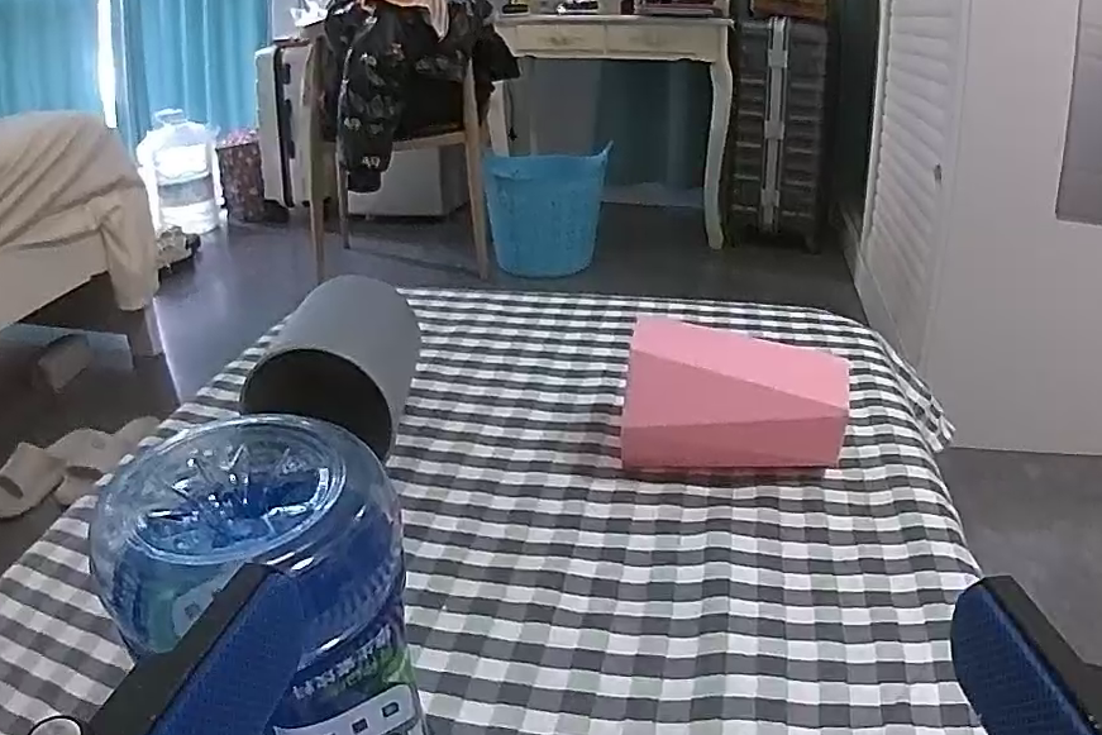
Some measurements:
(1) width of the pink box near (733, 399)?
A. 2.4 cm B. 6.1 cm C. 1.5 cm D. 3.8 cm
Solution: B. 6.1 cm
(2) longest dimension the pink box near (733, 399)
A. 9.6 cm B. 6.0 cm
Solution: A. 9.6 cm
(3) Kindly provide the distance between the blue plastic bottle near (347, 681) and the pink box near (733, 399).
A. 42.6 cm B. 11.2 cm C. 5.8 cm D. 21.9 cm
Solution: D. 21.9 cm
